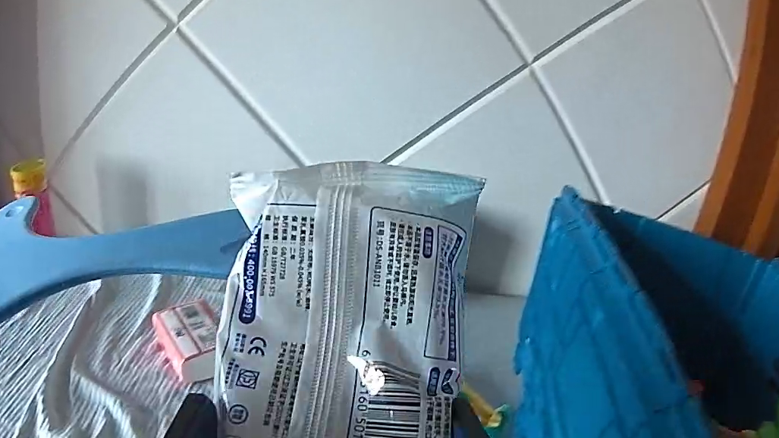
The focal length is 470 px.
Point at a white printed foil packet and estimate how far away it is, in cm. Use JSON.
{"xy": [345, 333], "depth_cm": 11.7}
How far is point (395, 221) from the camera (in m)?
0.123
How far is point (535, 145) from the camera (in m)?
0.720
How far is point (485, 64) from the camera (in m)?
0.660
